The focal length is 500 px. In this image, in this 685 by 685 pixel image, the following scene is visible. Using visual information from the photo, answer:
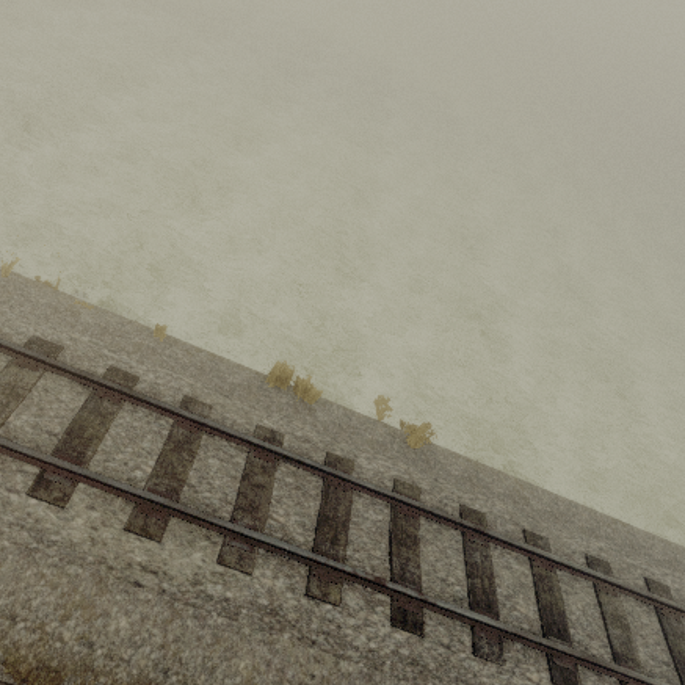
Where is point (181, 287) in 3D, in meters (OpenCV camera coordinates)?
(-4.19, -1.46, 12.55)

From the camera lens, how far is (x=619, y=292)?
25010 mm

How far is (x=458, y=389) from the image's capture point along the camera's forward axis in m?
14.8

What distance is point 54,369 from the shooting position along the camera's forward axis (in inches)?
319

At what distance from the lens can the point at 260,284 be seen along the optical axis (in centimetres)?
1401

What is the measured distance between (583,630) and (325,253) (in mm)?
11511

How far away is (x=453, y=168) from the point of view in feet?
87.8

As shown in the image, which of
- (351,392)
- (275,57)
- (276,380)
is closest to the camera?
(276,380)

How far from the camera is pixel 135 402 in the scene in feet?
27.6

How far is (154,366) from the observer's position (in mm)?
9256

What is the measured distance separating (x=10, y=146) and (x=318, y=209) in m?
9.97

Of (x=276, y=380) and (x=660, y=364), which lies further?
(x=660, y=364)

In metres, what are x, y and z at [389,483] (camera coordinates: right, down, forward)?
(0.83, 2.58, 9.85)

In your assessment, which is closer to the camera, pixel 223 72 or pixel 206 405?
pixel 206 405

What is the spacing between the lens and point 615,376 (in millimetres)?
19220

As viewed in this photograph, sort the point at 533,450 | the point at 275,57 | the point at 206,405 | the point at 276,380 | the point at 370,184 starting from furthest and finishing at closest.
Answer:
the point at 275,57 > the point at 370,184 > the point at 533,450 > the point at 276,380 > the point at 206,405

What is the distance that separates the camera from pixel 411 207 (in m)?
21.6

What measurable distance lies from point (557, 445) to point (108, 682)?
40.8ft

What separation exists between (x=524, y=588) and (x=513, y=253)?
16.3 m

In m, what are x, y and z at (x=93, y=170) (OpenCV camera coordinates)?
(-7.40, -5.13, 13.86)

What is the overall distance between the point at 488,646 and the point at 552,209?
25.8 meters

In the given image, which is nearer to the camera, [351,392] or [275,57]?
[351,392]
